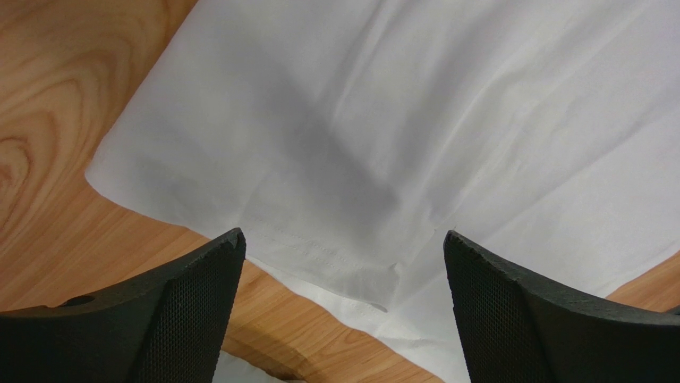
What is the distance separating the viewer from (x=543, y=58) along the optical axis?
15.7 cm

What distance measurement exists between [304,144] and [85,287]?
0.144 m

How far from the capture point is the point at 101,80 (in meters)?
0.135

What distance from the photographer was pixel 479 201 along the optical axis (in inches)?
7.66

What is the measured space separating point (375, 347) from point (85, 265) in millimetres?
187

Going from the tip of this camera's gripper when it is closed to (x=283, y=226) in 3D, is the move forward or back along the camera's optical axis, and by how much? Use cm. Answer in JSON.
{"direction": "forward", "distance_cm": 3.4}

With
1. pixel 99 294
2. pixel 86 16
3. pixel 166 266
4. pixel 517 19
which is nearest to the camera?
pixel 99 294

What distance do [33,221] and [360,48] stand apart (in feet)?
0.562

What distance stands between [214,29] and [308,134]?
57 millimetres

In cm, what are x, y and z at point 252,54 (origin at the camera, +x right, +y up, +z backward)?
(-3.7, 5.7, -13.9)

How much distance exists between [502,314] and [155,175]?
0.152 meters

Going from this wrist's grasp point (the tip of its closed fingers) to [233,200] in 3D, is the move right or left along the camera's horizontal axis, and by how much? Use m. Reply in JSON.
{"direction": "left", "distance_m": 0.055}

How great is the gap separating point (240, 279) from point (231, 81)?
0.110 meters

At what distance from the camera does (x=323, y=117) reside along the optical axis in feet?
0.515

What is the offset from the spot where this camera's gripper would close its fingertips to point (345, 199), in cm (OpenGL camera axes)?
(0.1, 1.7, -3.1)

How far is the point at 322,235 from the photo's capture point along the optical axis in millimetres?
190

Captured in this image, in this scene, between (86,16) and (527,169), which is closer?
(86,16)

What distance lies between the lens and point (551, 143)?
0.182 m

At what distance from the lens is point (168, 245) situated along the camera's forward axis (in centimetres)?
17.9

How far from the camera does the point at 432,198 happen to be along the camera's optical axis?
0.189 m

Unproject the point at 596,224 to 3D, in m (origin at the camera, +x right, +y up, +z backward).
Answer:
(0.161, -0.019, -0.218)

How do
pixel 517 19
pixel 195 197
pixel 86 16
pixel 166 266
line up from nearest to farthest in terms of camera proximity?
pixel 166 266, pixel 86 16, pixel 517 19, pixel 195 197

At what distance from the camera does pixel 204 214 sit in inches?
6.80

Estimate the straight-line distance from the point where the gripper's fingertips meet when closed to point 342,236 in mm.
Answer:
44

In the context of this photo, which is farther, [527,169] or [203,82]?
[527,169]

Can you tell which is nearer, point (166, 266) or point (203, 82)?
point (166, 266)

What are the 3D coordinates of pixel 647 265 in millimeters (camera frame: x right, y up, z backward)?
(220, -51, -248)
